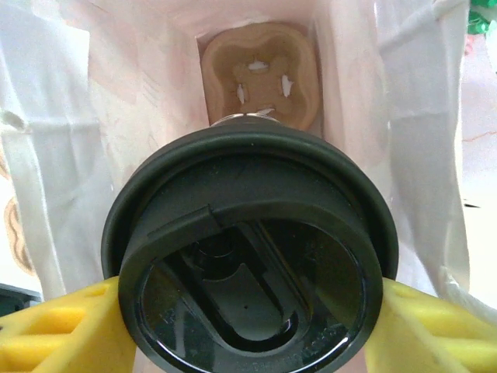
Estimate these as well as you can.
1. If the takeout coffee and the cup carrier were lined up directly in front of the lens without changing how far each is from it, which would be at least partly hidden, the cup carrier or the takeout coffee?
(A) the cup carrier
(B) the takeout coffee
(A)
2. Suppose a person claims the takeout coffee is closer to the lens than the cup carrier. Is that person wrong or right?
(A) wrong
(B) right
(B)
